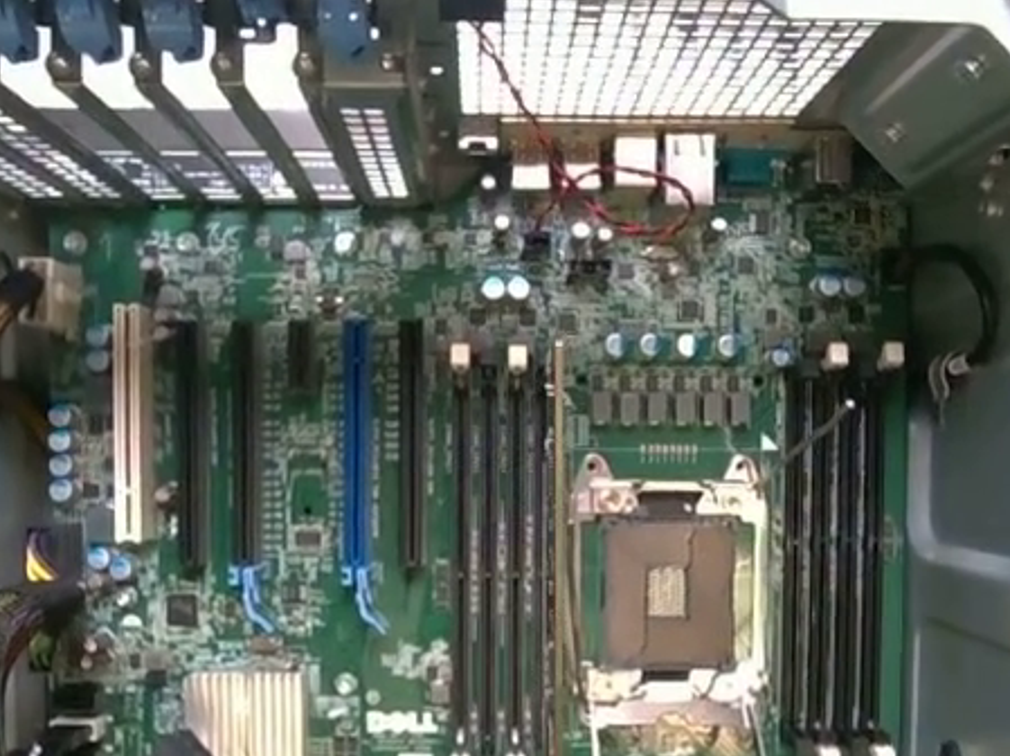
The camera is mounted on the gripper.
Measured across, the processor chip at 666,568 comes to 5.0 cm.
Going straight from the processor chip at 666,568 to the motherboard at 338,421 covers 13.6 cm.
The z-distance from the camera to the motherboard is 33.4 cm.
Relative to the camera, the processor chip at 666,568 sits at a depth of 33.6 cm.
